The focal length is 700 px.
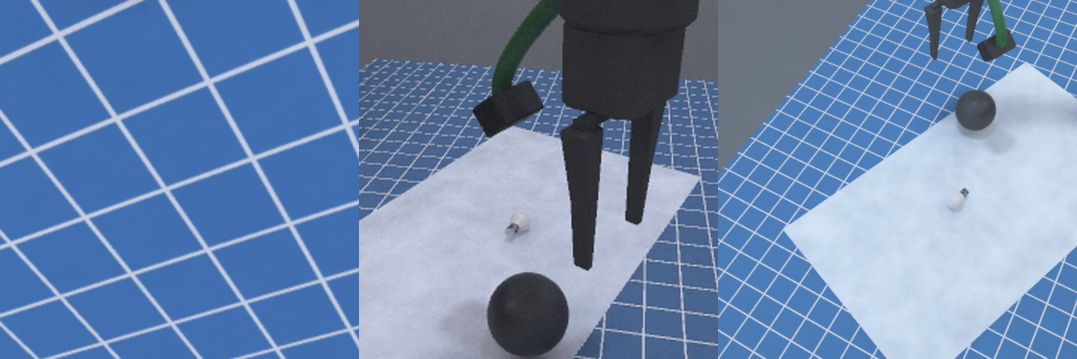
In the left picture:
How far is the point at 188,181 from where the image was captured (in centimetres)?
25.2

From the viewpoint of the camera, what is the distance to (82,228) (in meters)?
0.272

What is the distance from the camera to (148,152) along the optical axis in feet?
0.805

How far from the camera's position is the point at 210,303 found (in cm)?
29.5

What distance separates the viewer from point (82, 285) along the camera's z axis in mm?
293

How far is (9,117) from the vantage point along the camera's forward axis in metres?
0.240

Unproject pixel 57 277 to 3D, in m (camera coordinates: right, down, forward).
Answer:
(-0.050, 0.040, 0.292)

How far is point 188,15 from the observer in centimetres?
21.0

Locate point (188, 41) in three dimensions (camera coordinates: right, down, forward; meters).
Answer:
(0.003, -0.043, 0.215)

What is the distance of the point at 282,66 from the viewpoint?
0.219 m

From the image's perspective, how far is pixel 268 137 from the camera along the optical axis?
23.7 cm

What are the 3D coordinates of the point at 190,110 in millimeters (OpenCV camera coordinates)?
(3, -23, 232)
